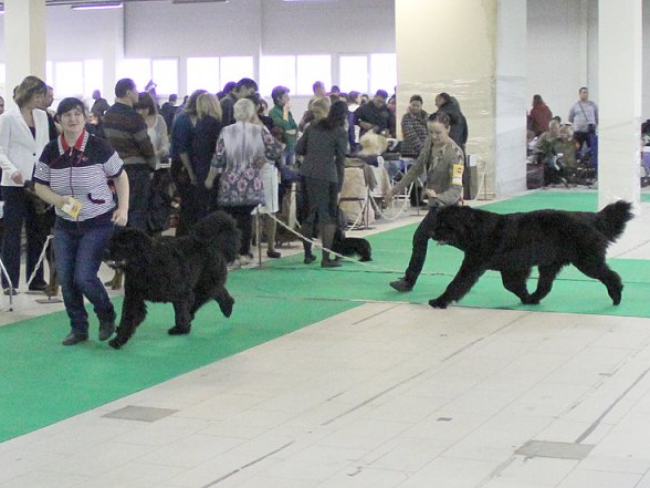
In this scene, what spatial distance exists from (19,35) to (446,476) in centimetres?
1145

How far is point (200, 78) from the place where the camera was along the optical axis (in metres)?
31.6

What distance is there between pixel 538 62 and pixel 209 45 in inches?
345

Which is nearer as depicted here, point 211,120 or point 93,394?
point 93,394

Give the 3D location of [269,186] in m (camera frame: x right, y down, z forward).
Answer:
(-0.52, -0.54, 11.14)

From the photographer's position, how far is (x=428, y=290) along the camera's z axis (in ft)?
31.6

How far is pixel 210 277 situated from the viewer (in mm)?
7828

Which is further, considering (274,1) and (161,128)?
(274,1)

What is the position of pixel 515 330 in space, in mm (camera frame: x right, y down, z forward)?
(1258, 569, 7889)

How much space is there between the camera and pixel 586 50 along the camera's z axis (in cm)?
2718

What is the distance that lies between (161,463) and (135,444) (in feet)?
1.09

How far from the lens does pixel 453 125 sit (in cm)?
1685

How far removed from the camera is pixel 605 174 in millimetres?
15346

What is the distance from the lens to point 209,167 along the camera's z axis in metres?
10.4

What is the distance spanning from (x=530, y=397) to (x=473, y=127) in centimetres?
1288

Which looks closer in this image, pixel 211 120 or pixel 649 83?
pixel 211 120

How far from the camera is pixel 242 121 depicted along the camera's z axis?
10.1 meters

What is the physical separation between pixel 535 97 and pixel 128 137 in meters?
14.6

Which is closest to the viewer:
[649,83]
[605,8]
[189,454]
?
[189,454]

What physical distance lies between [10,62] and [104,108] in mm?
1586

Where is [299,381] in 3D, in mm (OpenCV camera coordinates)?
(-141, 744, 6479)

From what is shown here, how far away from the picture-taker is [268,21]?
101 feet

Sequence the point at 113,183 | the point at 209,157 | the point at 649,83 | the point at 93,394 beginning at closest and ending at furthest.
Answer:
the point at 93,394, the point at 113,183, the point at 209,157, the point at 649,83
